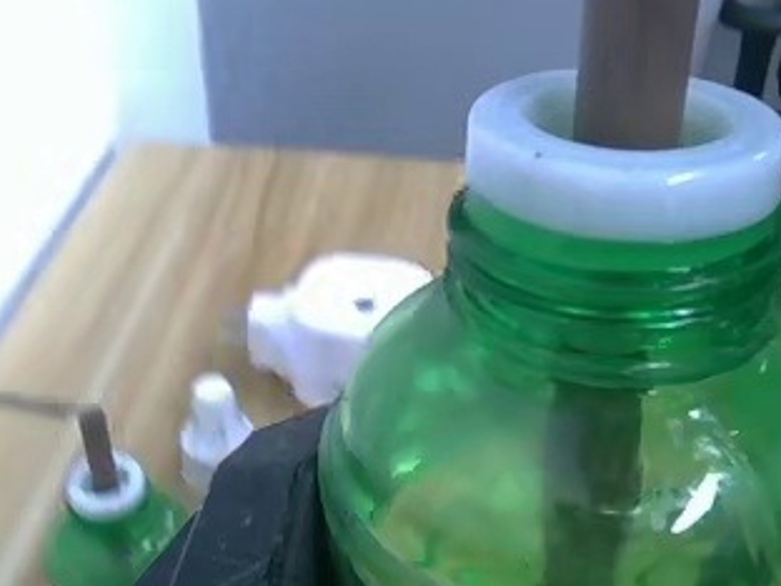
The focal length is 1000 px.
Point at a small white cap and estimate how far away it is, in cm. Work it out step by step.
Pixel: (211, 421)
Opposite edges: (180, 461), (235, 390)
Span in pixels = √((235 - 180)² + (461 - 390)²) = 90 px
Physical span ≈ 3.1 cm
Depth = focal length · physical span / span in pixels = 1000 · 3.1 / 90 = 34.4 cm
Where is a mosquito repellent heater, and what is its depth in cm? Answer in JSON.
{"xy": [331, 314], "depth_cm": 37.1}
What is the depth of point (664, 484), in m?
0.065
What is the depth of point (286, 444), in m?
0.080
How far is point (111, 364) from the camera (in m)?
0.392
